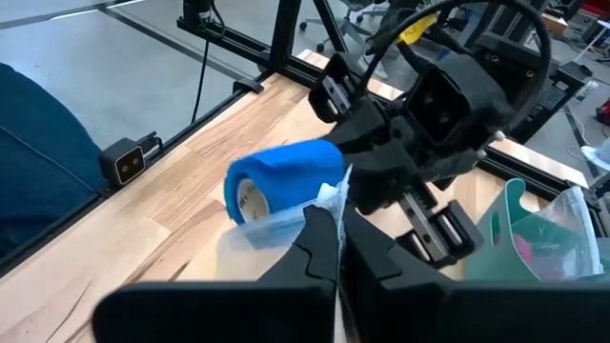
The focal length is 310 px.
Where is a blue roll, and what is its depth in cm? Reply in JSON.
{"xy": [276, 177], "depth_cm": 15.0}
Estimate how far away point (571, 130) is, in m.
2.669
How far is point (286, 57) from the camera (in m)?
0.725
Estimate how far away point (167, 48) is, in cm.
214.1
